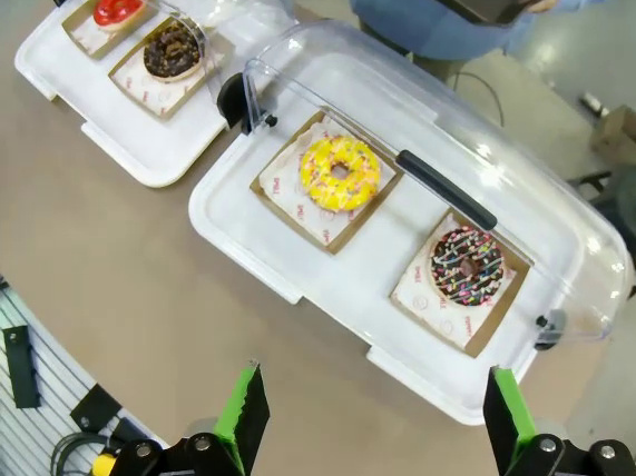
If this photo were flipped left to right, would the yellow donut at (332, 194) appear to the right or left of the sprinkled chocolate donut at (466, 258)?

right

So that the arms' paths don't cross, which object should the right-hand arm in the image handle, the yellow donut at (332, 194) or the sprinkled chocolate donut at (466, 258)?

the sprinkled chocolate donut

